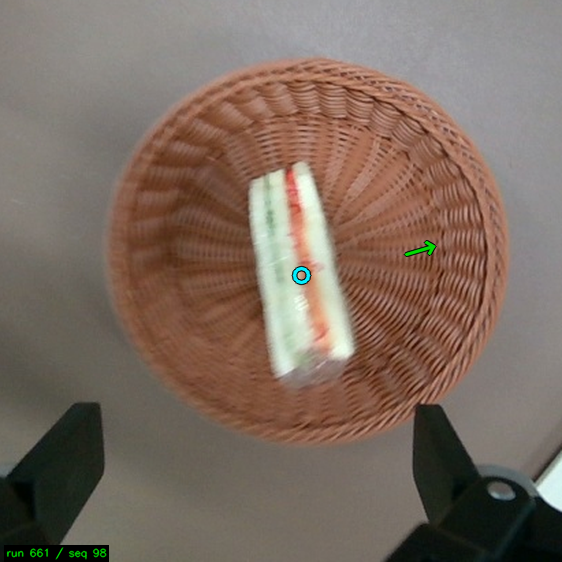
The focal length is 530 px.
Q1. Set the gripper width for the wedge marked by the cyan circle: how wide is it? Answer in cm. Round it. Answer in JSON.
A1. {"result_cm": 5}

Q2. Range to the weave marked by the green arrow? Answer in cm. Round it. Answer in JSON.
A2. {"result_cm": 42}

